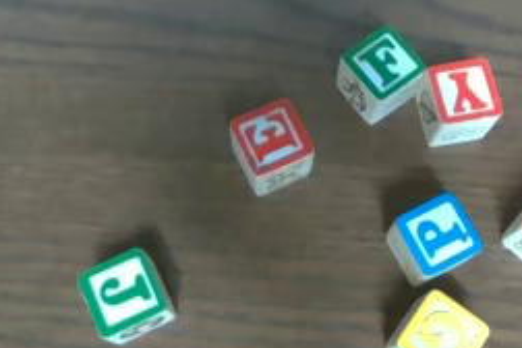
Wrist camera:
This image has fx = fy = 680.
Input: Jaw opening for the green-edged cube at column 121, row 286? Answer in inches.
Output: My estimate is 1.2 inches.
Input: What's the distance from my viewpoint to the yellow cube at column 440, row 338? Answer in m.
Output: 0.283 meters, roughly.
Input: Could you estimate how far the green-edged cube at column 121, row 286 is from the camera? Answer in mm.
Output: Estimated at 284 millimeters.
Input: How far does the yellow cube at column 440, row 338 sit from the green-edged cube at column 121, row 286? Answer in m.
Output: Close to 0.136 meters.
